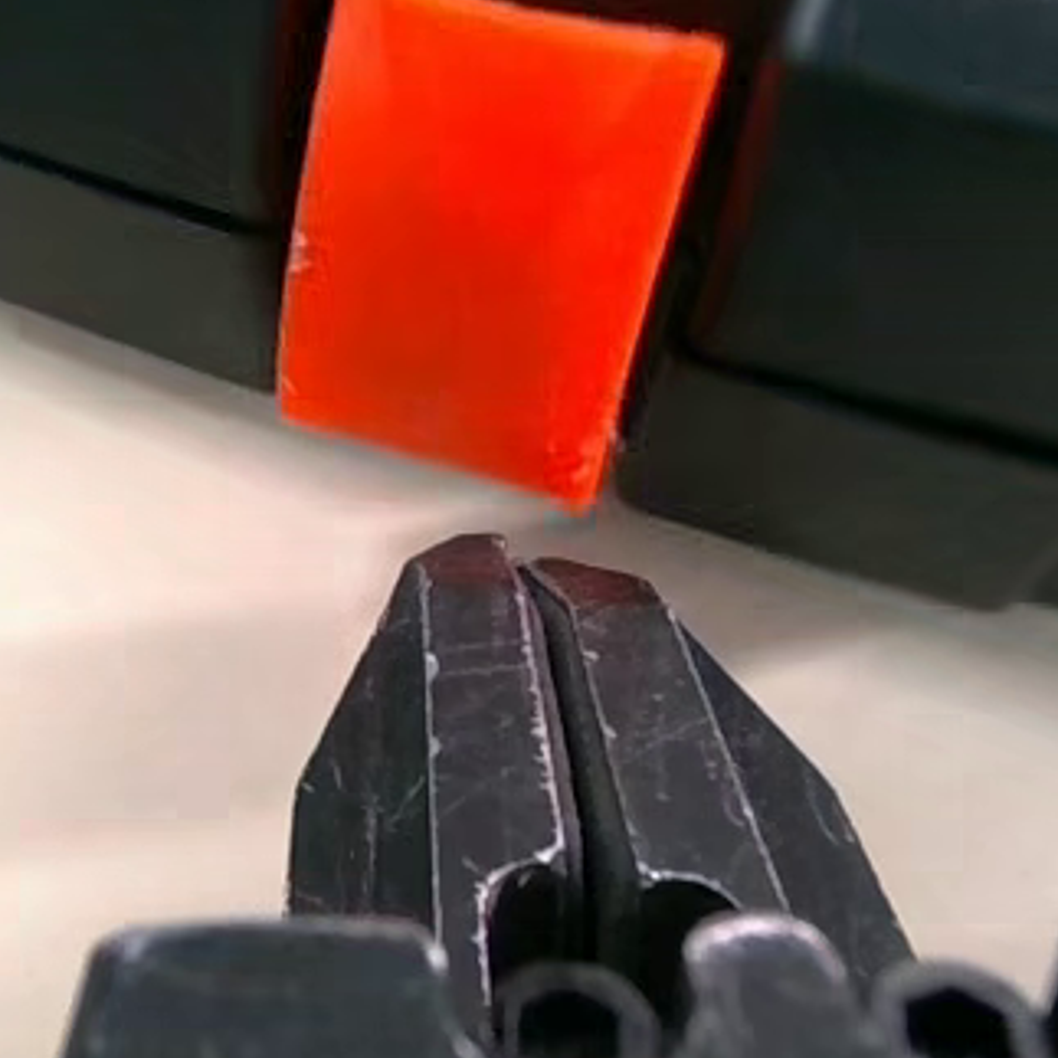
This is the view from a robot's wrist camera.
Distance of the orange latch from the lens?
about 0.090 m
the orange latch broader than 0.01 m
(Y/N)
Y
